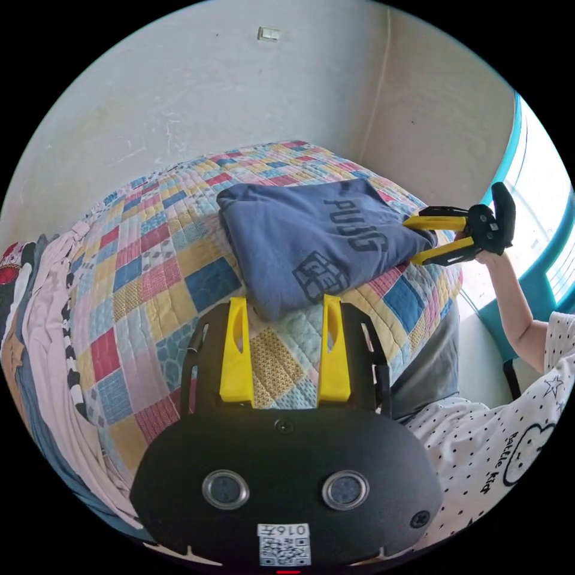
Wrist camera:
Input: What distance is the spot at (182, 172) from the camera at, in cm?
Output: 48.0 cm
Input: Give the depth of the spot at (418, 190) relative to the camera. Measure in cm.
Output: 97.0 cm
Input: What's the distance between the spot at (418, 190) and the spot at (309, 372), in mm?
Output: 1590 mm
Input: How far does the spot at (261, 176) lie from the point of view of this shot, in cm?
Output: 43.8 cm
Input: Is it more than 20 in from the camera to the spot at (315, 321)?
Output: No
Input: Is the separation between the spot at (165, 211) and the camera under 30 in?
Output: Yes
